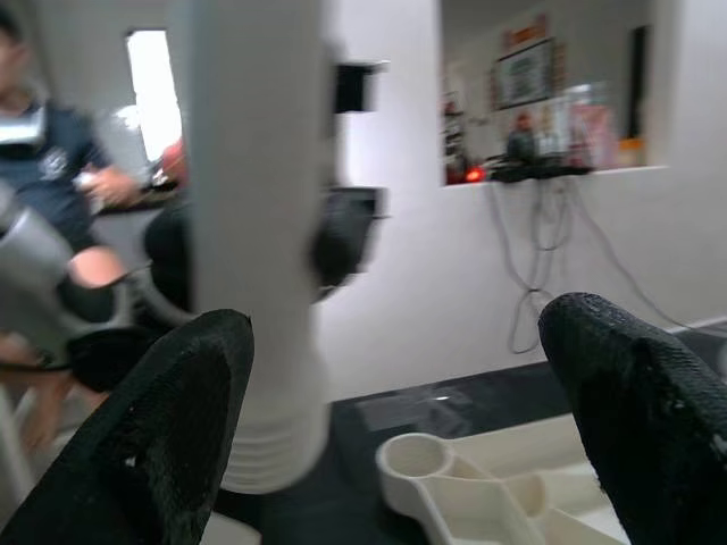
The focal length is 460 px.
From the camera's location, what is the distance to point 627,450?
0.235ft

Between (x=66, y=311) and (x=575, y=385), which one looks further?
(x=66, y=311)

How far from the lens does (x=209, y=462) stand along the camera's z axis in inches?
3.05

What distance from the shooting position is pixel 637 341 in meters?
0.072

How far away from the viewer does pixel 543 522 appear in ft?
1.042

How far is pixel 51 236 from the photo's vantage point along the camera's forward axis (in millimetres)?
340

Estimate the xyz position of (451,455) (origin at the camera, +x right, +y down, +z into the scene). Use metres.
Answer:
(0.067, 0.144, 0.351)

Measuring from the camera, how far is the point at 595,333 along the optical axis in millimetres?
80

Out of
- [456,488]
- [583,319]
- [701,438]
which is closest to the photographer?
[701,438]

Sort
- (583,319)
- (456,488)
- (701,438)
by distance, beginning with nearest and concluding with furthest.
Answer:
1. (701,438)
2. (583,319)
3. (456,488)

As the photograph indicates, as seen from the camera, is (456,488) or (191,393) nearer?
(191,393)

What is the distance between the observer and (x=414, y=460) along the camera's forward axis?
352 mm

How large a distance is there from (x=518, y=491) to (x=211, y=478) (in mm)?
322

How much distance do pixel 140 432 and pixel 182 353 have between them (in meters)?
0.015

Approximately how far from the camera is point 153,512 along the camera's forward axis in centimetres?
6.3

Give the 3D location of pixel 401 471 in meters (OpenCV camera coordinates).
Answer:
(0.029, 0.155, 0.349)

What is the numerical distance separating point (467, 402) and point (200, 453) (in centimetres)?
47.2

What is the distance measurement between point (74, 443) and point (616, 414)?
80 millimetres

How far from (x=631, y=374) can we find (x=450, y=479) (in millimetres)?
299

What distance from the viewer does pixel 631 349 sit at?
2.81 inches

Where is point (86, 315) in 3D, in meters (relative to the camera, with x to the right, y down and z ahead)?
(-0.202, 0.036, 0.339)

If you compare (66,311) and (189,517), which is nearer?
(189,517)
